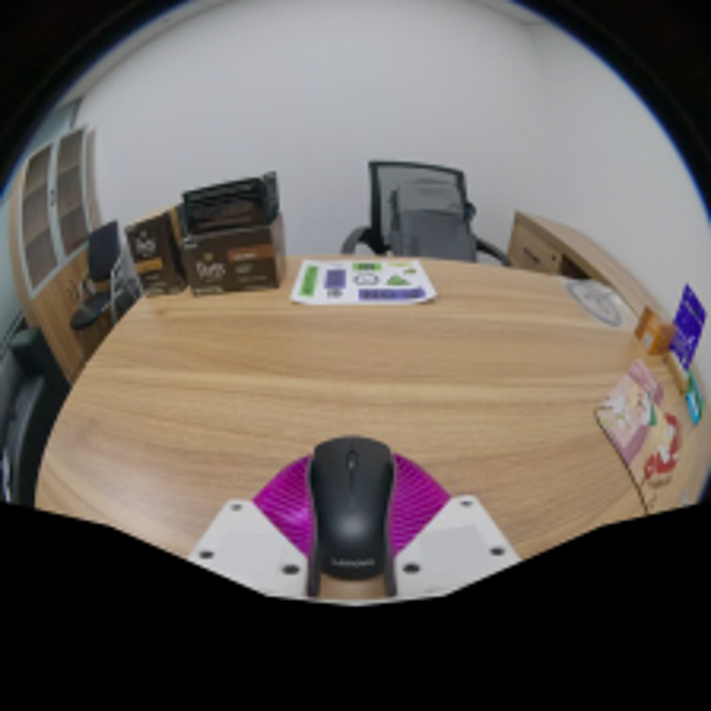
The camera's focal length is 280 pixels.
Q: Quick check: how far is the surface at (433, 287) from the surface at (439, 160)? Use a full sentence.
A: The distance separating the surface at (433, 287) and the surface at (439, 160) is roughly 1.263 meters.
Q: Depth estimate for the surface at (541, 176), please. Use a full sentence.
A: The depth at the surface at (541, 176) is 1.110 meters.
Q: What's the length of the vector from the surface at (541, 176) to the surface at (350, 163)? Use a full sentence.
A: The straight-line distance between the surface at (541, 176) and the surface at (350, 163) is 1.159 meters.
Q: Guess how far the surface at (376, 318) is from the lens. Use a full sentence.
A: The surface at (376, 318) is at a depth of 0.336 meters.
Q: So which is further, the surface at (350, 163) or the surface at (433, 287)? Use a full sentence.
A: Comparing the surface at (433, 287) and the surface at (350, 163), the more distant object is the surface at (350, 163).
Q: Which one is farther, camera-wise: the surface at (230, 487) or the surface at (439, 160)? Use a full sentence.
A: Of the surface at (230, 487) and the surface at (439, 160), the more remote from the camera is the surface at (439, 160).
